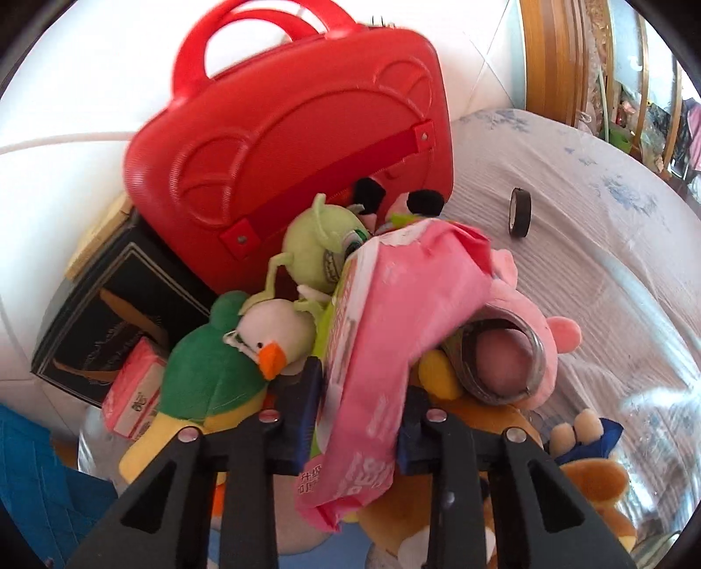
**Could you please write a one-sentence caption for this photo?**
A black gripper holds a crinkled pink packet above a pile of soft toys.

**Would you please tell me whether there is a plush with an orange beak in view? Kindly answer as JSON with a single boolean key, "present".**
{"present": true}

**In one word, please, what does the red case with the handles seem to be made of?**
Plastic

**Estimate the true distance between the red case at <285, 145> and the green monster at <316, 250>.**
The red case at <285, 145> and the green monster at <316, 250> are 7.8cm apart.

